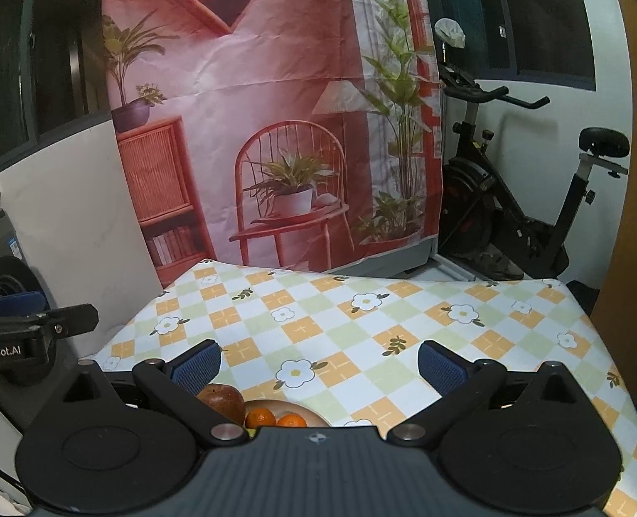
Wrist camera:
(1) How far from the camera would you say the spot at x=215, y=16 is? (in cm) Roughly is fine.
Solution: Around 71 cm
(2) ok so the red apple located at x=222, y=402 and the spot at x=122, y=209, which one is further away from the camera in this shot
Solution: The spot at x=122, y=209
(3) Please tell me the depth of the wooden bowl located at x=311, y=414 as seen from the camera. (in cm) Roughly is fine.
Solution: Around 34 cm
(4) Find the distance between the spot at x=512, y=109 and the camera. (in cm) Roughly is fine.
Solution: Around 118 cm
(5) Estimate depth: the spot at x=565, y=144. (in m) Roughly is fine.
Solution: Around 0.98 m
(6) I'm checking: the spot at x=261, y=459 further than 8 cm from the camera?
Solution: No
